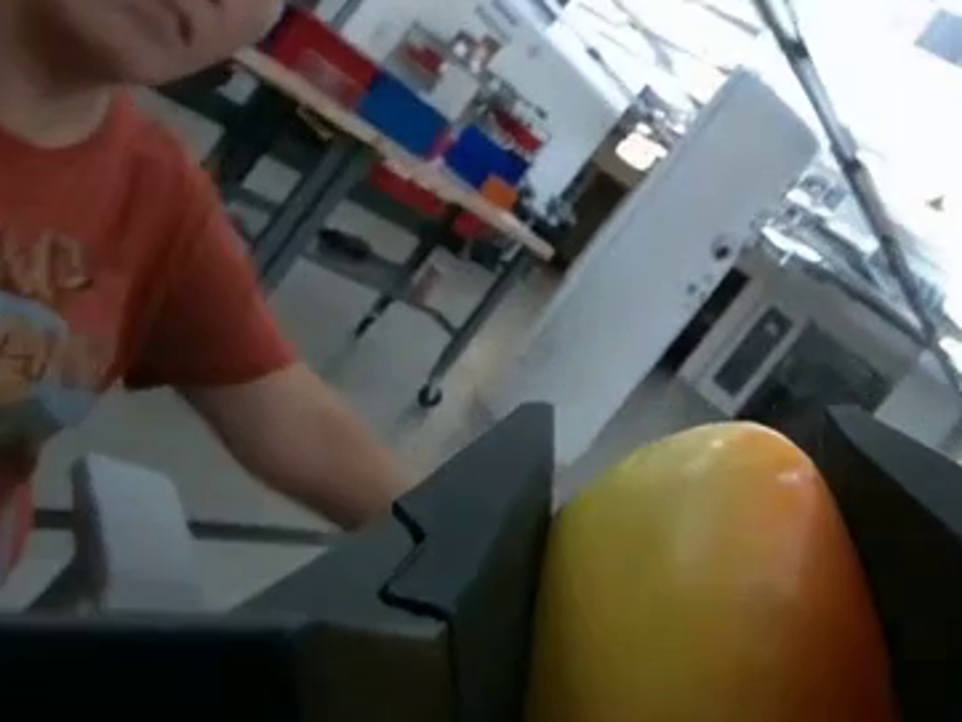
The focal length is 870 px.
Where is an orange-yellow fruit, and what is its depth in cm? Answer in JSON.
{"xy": [707, 638], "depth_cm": 7.6}
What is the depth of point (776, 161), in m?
4.61
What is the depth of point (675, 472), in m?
0.09
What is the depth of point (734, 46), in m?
5.25
